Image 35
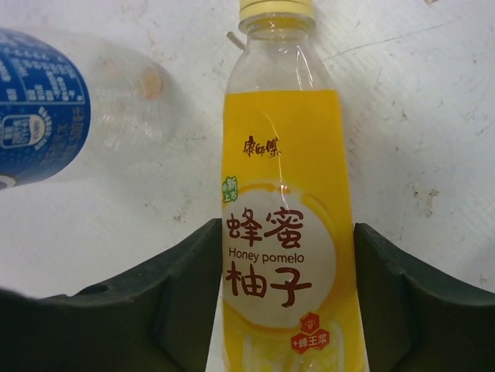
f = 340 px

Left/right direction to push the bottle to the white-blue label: left.
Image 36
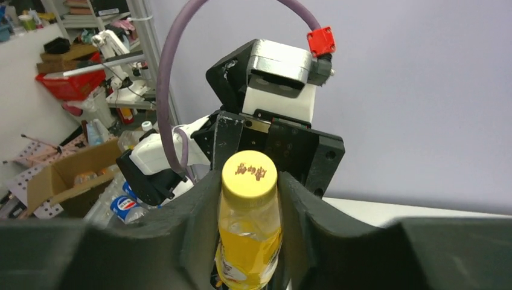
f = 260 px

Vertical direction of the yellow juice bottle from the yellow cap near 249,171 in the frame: down
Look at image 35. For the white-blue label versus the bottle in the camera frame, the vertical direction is up.
